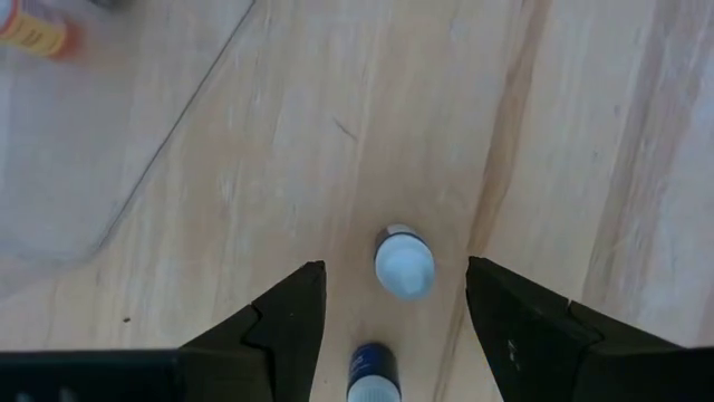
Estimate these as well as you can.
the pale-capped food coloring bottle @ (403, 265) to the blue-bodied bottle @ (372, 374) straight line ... 4.3 cm
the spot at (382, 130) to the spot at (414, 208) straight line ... 3.2 cm
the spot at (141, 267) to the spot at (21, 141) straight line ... 6.7 cm
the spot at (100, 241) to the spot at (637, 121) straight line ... 21.1 cm
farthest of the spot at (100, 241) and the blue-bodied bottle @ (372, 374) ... The spot at (100, 241)
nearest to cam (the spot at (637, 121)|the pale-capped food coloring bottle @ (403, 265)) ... The pale-capped food coloring bottle @ (403, 265)
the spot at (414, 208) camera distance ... 13.7 cm
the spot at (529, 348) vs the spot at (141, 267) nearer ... The spot at (529, 348)
